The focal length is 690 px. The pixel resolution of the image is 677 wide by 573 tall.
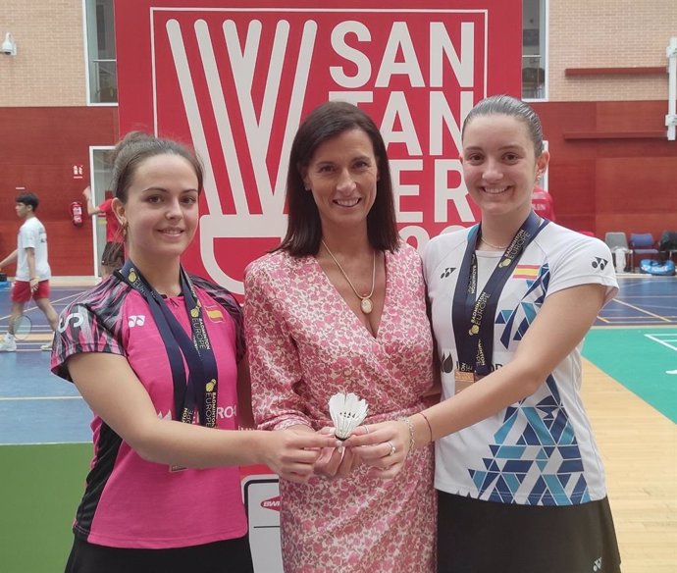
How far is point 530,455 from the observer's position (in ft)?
5.03

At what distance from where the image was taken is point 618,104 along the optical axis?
14.7 meters

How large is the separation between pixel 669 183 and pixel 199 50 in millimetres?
14619

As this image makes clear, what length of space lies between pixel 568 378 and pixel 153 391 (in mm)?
913

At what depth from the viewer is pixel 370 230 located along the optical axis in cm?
173

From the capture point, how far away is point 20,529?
319 cm

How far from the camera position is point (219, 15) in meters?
2.46

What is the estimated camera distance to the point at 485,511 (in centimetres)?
157

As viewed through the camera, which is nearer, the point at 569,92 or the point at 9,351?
the point at 9,351

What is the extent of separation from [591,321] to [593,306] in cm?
4

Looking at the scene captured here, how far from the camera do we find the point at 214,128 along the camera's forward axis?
252cm

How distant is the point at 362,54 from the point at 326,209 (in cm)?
114

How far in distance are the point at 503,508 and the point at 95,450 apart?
924 millimetres

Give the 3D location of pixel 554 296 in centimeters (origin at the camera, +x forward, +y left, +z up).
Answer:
(149, -46, -2)

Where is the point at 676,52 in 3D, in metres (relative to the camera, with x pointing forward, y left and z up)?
(14.22, -6.93, 4.80)

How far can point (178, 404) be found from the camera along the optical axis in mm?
1455

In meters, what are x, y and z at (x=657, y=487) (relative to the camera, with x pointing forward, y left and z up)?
(3.82, -1.76, -1.10)

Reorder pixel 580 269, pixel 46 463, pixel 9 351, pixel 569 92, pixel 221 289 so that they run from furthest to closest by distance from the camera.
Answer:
pixel 569 92 → pixel 9 351 → pixel 46 463 → pixel 221 289 → pixel 580 269

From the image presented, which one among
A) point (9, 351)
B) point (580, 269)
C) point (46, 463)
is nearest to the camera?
point (580, 269)

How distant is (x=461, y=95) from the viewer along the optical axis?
257cm

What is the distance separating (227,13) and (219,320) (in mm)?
1351

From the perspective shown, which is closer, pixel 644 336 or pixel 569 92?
pixel 644 336

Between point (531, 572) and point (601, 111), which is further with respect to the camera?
point (601, 111)
